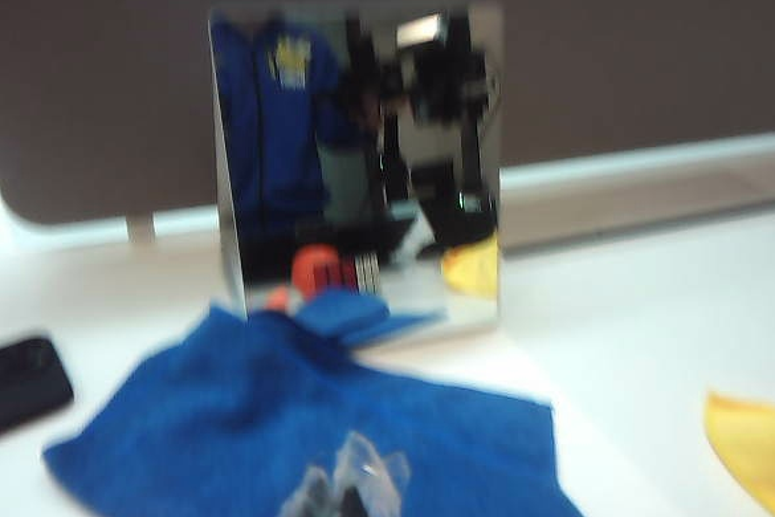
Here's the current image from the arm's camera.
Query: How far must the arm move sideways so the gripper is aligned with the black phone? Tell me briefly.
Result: Looks like 0.245 meters left.
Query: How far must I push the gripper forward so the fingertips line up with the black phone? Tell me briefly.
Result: About 0.241 meters, forward only.
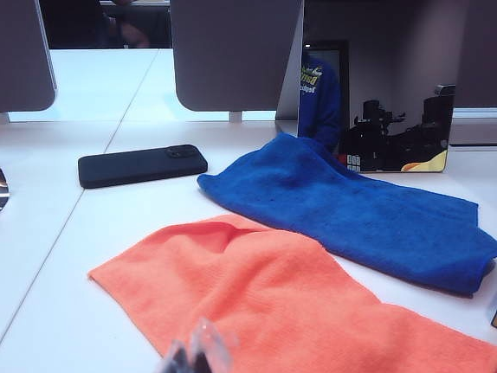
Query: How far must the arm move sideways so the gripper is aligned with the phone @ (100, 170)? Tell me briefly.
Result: Looks like 0.155 meters left.
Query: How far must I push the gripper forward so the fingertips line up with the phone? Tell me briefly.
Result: About 0.392 meters, forward only.
